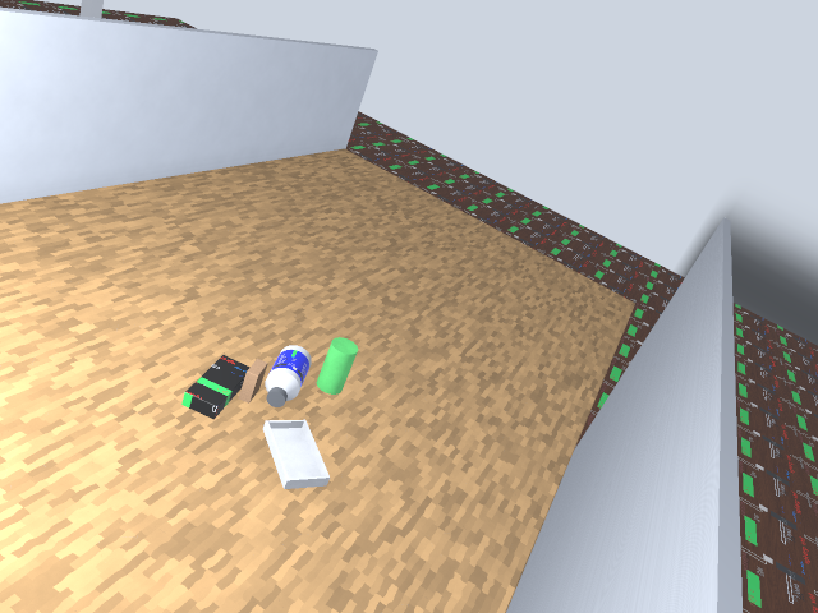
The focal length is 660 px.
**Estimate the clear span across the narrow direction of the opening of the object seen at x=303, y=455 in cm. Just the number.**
6

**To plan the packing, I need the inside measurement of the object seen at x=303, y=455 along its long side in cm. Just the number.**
11

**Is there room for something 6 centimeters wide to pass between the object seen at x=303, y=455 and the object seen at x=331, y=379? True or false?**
True.

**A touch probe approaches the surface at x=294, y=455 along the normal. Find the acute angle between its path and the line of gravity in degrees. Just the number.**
0

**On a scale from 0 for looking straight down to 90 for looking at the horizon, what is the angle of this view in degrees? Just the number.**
64

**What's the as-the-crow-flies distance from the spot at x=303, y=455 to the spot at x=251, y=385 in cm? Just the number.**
14

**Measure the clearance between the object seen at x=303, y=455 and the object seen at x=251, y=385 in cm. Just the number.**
6

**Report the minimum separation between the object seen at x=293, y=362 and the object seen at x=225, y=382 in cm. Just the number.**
3

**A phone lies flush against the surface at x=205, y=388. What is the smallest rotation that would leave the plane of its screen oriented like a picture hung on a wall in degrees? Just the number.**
90

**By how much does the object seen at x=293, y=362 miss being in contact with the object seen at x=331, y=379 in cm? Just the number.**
2

